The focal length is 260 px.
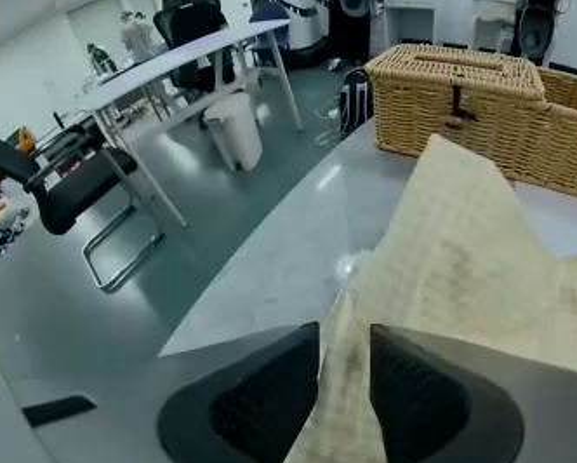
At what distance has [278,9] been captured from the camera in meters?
2.173

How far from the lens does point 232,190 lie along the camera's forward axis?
156.6 cm

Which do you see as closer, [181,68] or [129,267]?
[129,267]

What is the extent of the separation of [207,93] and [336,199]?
2.177 m

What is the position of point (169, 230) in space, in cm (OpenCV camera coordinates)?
(-68.2, 0.4, 149.8)

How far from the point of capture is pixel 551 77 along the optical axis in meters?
0.180

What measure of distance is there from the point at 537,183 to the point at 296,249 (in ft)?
0.862

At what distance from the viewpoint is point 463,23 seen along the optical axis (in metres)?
2.096

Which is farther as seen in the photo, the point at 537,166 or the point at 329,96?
the point at 329,96

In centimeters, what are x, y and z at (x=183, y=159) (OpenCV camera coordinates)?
(-83.0, -53.9, 199.0)

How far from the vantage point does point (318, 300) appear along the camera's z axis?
0.660 feet

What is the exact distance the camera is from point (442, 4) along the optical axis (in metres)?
1.938

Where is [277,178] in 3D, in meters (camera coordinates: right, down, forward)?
(-0.071, -0.309, 1.531)

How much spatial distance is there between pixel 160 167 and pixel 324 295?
2.141 m

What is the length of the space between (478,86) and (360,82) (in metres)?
1.382

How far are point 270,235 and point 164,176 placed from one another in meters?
1.918

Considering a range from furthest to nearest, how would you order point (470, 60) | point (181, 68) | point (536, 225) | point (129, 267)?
1. point (181, 68)
2. point (129, 267)
3. point (470, 60)
4. point (536, 225)

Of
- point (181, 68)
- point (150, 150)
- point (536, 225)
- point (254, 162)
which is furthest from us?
point (150, 150)

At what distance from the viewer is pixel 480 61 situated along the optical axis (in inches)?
7.84

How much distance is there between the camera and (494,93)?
165mm

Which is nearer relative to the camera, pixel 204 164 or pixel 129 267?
pixel 129 267

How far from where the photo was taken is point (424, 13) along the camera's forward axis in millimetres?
2365

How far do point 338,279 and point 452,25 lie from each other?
3727 millimetres
